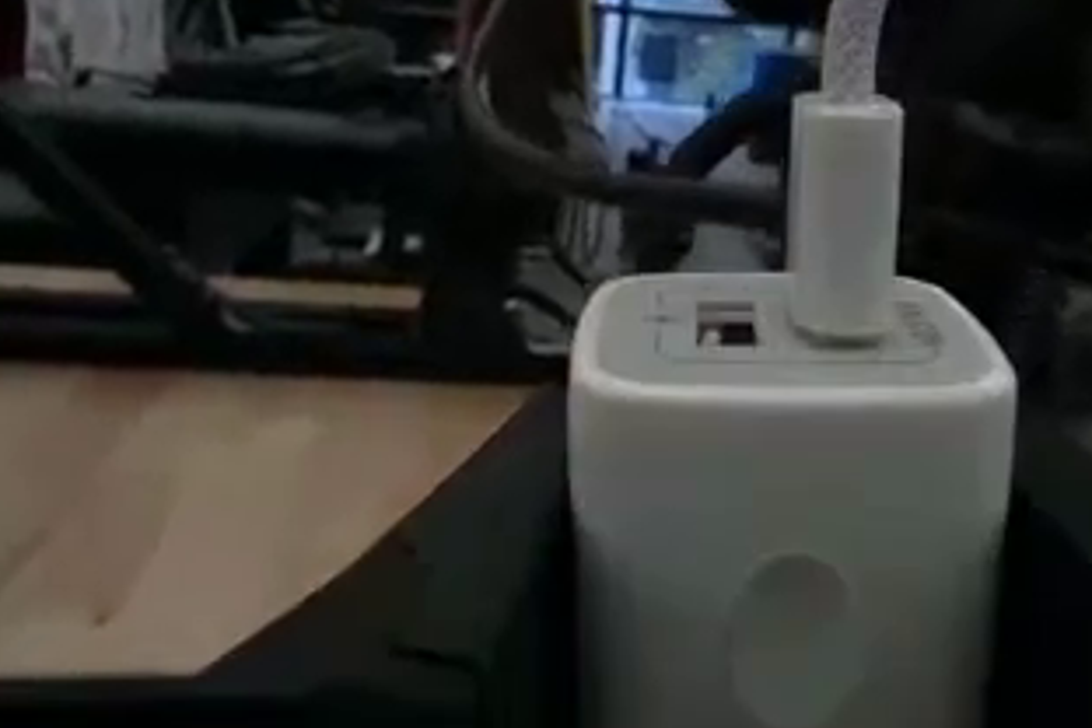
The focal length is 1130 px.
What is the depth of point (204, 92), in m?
0.952
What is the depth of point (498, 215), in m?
0.607
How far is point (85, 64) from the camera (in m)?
2.131
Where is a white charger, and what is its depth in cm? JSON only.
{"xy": [789, 554], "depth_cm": 7.8}
